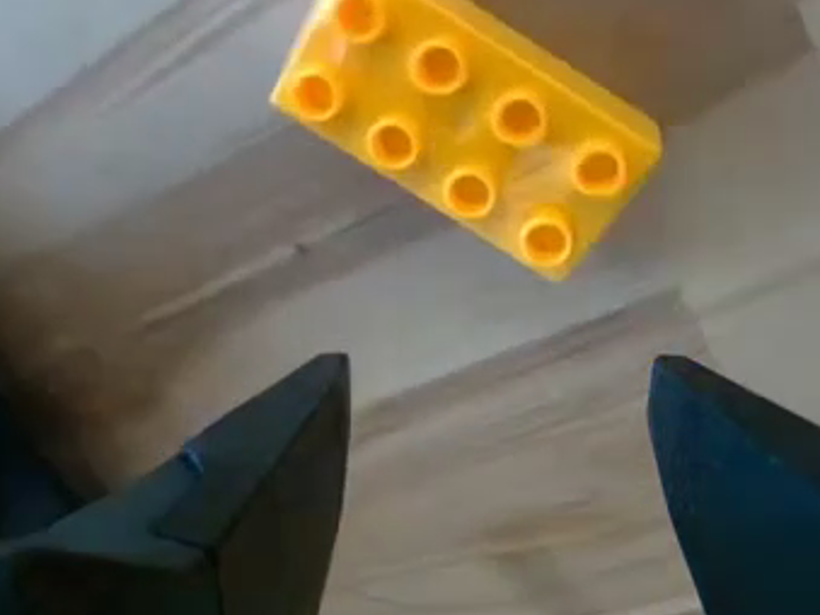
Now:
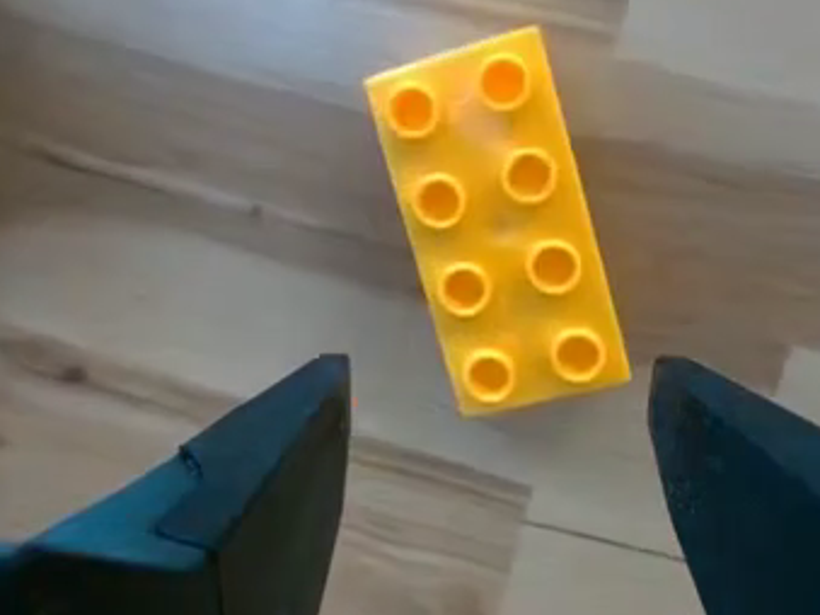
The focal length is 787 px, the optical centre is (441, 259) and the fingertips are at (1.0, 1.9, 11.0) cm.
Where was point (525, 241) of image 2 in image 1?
[483, 117]
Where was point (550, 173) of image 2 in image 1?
[452, 51]
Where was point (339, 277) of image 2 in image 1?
[393, 248]
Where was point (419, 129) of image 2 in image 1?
[333, 104]
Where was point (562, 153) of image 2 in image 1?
[451, 25]
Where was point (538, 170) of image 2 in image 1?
[443, 57]
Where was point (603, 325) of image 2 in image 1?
[600, 128]
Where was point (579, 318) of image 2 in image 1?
[577, 140]
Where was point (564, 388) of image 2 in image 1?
[615, 202]
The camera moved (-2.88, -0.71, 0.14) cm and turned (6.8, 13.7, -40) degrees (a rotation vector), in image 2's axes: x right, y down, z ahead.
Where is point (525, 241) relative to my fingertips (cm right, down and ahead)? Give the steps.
In image 1: (483, 117)
Lens distortion: small
Without the rotation = (483, 117) rotated by (-6.8, -13.7, 40) degrees = (359, 201)
Parallax in x = 359 - 525 = -166 px
Pixels from centre = 359 - 441 = -82 px
Depth = (focal length * move right - pixels from centre * move ahead) / parallax = (787 * (-2.88) - (-82) * 0.14) / (-166) = (-2266.56 - (-11.48)) / (-166) = -2255.08 / (-166) = 13.6 cm
Right of the camera = (x - centre x) * depth / focal length = (525 - 441) * 13.6 / 787 = 1.5 cm
Down from the camera = (y - centre y) * depth / focal length = (241 - 259) * 13.6 / 787 = -0.3 cm
Offset = (right, down, depth) - fingertips = (1.5, -0.3, 13.6) - (1.0, 1.9, 11.0) = (0.5, -2.2, 2.6) cm
Between the fingers? no
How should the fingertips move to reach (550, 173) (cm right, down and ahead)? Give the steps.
In image 1: (452, 51)
Lens distortion: small
Without the rotation = (452, 51) rotated by (-6.8, -13.7, 40) degrees = (377, 132)
Parallax in x = 377 - 550 = -173 px
Pixels from centre = 377 - 441 = -64 px
Depth = (focal length * move right - pixels from centre * move ahead) / parallax = (787 * (-2.88) - (-64) * 0.14) / (-173) = (-2266.56 - (-8.96)) / (-173) = -2257.6 / (-173) = 13.0 cm
Right of the camera = (x - centre x) * depth / focal length = (550 - 441) * 13.0 / 787 = 1.8 cm
Down from the camera = (y - centre y) * depth / focal length = (173 - 259) * 13.0 / 787 = -1.4 cm
Offset = (right, down, depth) - fingertips = (1.8, -1.4, 13.0) - (1.0, 1.9, 11.0) = (0.8, -3.3, 2.0) cm
Between the fingers? no
